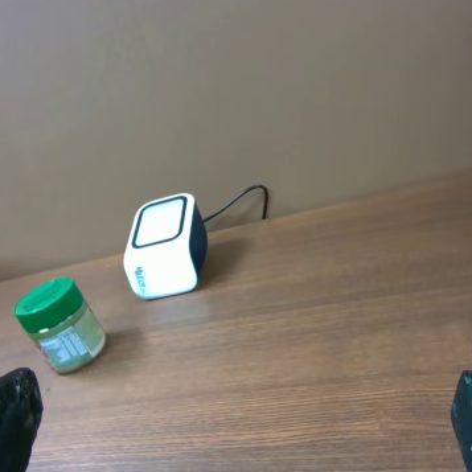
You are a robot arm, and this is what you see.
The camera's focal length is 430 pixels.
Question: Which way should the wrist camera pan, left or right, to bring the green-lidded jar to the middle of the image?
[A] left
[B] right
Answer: A

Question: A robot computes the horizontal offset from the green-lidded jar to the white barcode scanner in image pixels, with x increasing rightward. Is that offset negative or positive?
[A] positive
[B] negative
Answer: A

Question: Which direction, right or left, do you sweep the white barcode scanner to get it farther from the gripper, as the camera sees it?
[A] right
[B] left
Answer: B

